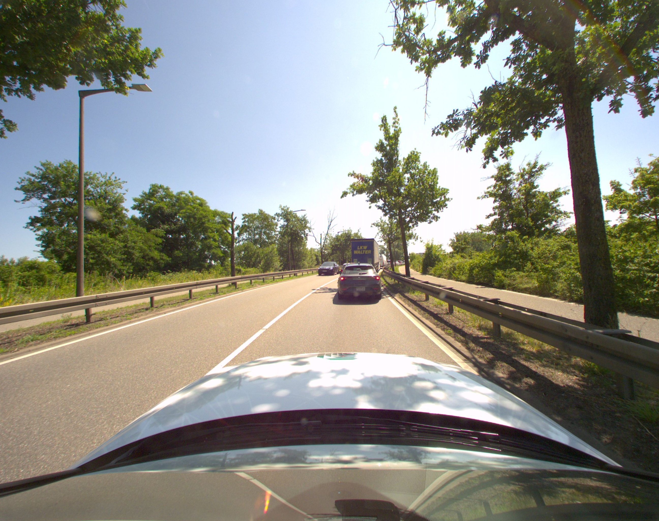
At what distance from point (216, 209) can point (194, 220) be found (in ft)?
10.1

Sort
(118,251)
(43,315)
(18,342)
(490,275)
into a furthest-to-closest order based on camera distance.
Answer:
(118,251)
(490,275)
(43,315)
(18,342)

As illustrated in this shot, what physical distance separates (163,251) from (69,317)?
2311cm

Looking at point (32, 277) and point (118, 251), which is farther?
point (118, 251)

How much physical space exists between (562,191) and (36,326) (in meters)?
20.2

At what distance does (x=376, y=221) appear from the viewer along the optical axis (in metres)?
23.9

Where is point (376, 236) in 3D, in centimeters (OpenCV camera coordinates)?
(442, -229, 2558)

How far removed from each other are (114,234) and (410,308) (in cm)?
2580

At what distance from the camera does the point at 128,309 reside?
26.9 feet

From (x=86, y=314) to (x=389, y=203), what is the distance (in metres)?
13.0

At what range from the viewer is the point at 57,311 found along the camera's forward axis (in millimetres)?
5337

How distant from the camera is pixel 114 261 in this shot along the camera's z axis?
18833mm

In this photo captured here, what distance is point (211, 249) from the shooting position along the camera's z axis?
30.1 metres

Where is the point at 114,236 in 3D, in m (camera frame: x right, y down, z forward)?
(-19.10, -1.95, 21.46)

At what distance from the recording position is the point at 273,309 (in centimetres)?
792

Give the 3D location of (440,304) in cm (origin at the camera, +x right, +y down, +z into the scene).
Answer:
(322, 135, 743)

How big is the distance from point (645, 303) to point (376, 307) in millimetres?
5928

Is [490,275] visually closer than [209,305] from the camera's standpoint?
No

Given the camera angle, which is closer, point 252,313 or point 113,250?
point 252,313

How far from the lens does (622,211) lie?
7.99 m

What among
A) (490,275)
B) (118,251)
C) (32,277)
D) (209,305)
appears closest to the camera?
(209,305)

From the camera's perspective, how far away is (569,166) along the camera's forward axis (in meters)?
3.40

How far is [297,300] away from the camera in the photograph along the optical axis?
9.72m
